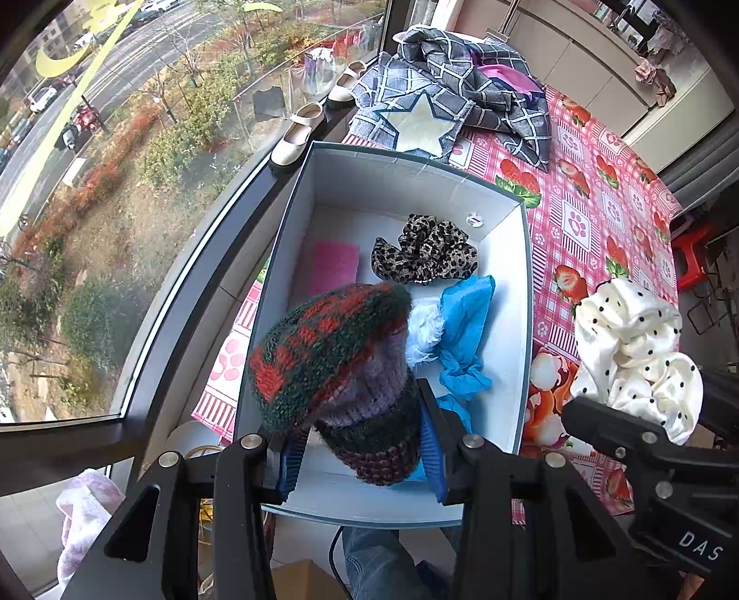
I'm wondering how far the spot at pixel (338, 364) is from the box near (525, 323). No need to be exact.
Looks like 192mm.
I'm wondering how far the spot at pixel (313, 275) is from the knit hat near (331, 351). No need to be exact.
Looks like 211mm.
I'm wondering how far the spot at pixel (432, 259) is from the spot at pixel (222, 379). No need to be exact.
Looks like 235mm.
